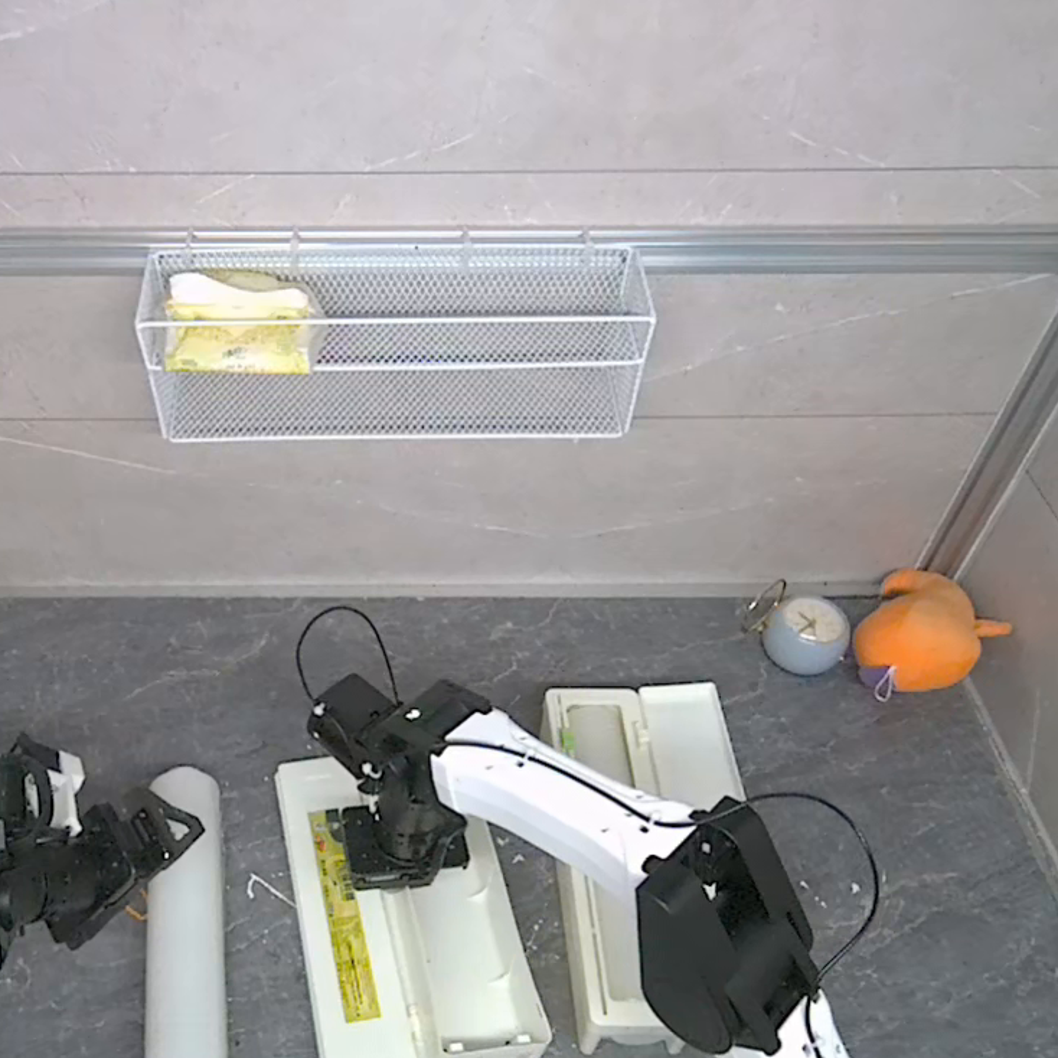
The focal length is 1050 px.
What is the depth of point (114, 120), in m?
0.86
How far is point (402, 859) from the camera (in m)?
0.86
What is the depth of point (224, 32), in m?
0.81
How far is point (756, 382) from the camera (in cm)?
105.4
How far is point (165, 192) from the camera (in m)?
0.91
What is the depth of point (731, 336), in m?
1.02
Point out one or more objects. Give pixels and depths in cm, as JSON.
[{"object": "white wire mesh basket", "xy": [296, 342], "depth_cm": 88.4}, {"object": "yellow packet in basket", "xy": [216, 322], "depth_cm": 88.5}, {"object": "orange plush toy", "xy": [924, 627], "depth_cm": 109.3}]
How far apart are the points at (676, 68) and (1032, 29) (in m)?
0.27
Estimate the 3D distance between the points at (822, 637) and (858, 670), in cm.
5.1
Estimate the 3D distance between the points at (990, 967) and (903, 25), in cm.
78.4
